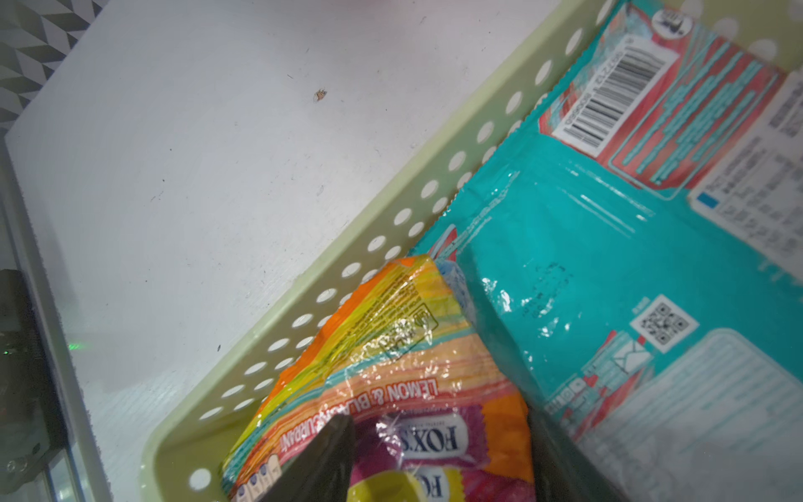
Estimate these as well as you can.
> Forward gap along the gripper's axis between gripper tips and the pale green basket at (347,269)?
4 centimetres or so.
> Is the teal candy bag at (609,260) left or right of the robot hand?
I'm going with right.
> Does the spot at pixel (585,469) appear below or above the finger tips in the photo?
The spot at pixel (585,469) appears below the finger tips in the photo.
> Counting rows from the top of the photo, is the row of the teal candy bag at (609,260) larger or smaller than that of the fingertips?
The row number is smaller for the teal candy bag at (609,260).
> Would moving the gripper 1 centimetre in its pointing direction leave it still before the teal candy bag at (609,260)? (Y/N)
Y
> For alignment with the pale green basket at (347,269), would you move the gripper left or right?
left
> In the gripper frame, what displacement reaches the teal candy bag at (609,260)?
Move 6 centimetres to the right, 4 centimetres up and 3 centimetres forward.
